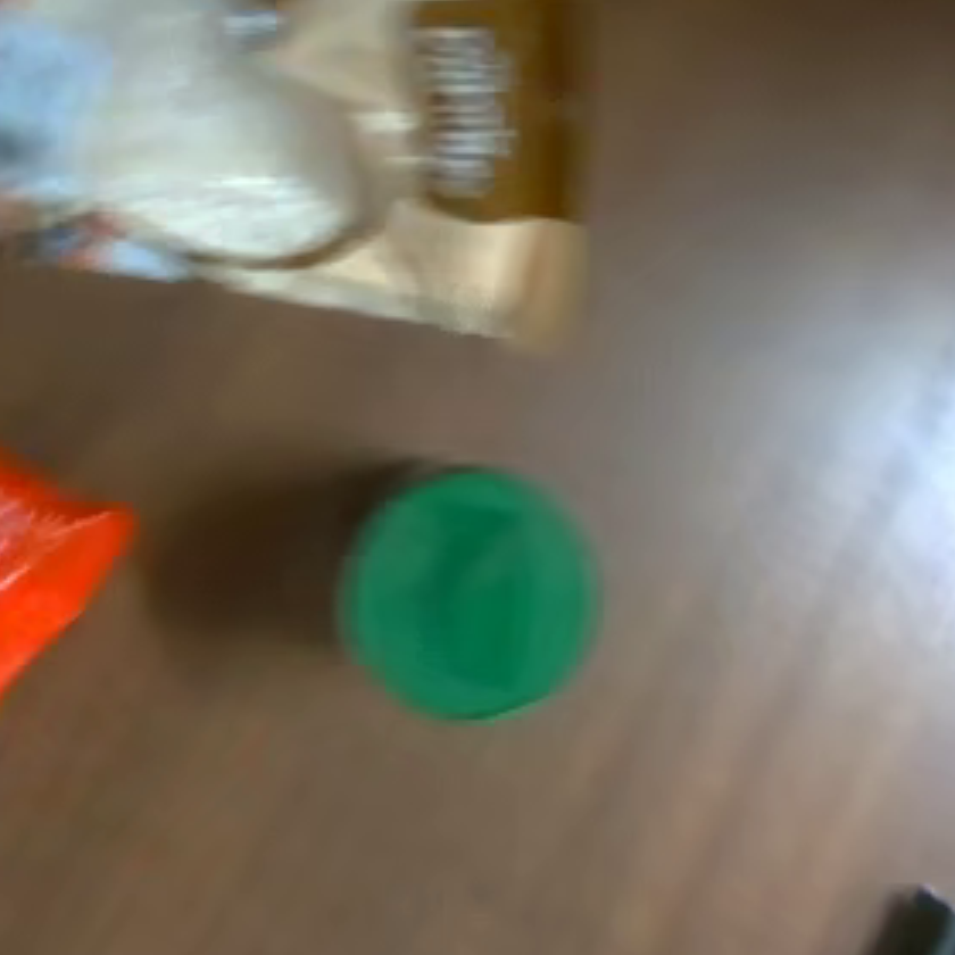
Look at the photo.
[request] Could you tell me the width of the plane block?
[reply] Plane block not visible
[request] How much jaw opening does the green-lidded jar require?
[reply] 0.066 m
